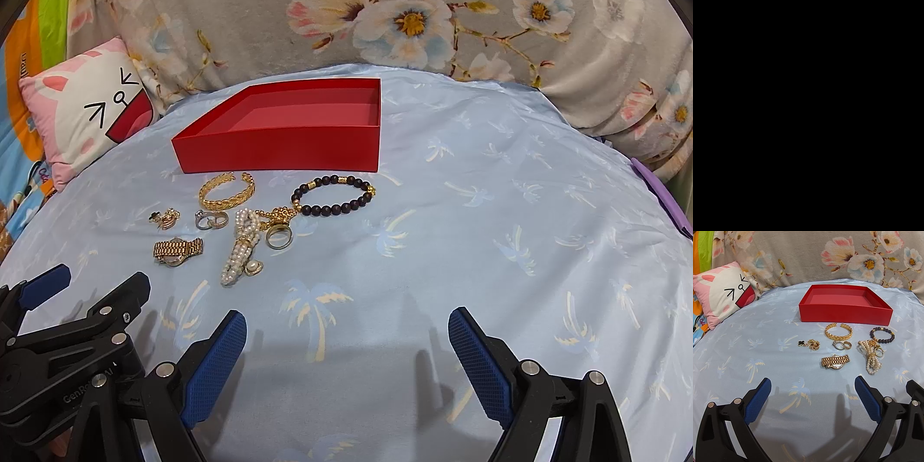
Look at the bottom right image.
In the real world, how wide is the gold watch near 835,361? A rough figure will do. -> 2 cm
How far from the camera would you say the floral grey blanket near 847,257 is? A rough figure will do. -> 40 cm
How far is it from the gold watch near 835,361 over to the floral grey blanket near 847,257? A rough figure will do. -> 56 cm
